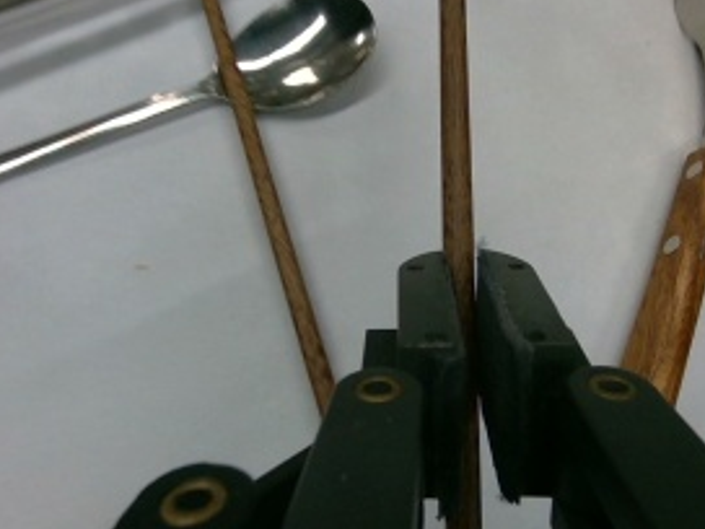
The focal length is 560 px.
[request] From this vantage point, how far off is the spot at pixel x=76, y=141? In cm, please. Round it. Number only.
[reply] 17
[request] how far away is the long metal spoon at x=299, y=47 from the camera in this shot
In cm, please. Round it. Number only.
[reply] 17
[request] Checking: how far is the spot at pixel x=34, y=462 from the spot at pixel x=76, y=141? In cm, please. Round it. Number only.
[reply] 9
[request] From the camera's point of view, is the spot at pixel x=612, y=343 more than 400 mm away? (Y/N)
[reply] N
